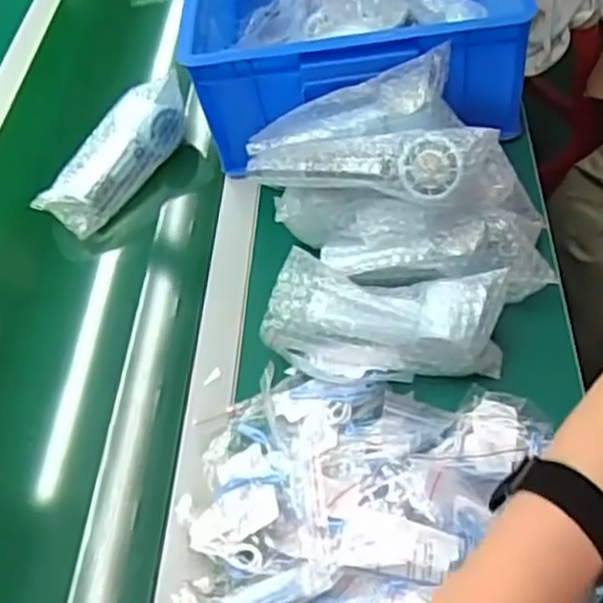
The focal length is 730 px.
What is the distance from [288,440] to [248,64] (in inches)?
13.79

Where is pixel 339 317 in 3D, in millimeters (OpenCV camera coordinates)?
(32, 13, 620)

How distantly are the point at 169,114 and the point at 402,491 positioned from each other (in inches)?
19.65

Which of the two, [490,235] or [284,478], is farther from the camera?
[490,235]

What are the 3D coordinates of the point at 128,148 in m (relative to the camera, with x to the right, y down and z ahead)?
(-0.193, -0.171, 0.825)

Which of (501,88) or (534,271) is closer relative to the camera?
(534,271)

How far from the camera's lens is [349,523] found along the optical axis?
52.3 cm

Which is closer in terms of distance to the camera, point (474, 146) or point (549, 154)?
point (474, 146)

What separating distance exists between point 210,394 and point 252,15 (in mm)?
529

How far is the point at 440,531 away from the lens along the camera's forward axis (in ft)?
1.672

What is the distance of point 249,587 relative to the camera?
0.546 m

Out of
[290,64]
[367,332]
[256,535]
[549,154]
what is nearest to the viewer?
[256,535]

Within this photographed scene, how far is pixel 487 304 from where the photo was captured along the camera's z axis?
592mm

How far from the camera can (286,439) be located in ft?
1.937

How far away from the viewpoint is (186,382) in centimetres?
70.3

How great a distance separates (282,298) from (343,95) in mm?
209

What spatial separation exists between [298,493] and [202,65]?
1.305 feet

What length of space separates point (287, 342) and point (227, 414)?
0.267 ft

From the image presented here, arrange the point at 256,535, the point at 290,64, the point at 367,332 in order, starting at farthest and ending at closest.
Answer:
the point at 290,64
the point at 367,332
the point at 256,535

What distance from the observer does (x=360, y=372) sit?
630 mm

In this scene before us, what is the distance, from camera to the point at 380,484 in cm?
53.1

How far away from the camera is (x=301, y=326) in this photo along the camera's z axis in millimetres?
627

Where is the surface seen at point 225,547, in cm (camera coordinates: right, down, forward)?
(-5.4, 17.8, 56.5)
